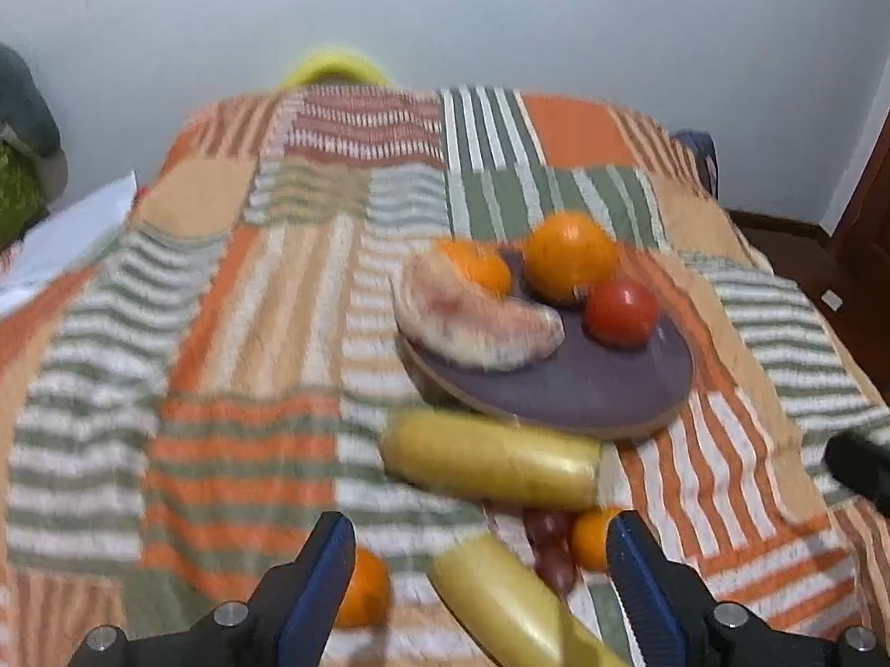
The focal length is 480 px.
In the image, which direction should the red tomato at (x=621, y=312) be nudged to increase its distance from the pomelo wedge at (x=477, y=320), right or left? Right.
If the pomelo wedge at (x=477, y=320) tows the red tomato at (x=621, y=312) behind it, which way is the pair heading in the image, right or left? Left.
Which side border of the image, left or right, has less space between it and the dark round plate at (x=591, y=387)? Right.
